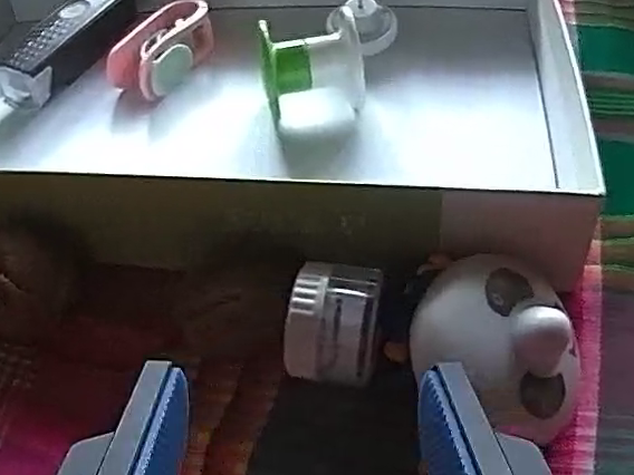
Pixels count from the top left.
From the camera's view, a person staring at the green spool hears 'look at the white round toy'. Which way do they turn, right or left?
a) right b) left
a)
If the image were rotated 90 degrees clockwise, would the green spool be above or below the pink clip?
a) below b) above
a)
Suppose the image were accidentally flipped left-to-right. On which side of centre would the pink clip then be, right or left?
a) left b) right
b)
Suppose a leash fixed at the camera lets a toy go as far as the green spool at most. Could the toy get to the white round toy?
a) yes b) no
a)
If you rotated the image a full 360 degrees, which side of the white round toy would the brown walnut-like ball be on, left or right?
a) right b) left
b)
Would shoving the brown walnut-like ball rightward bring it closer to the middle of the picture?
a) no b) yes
b)
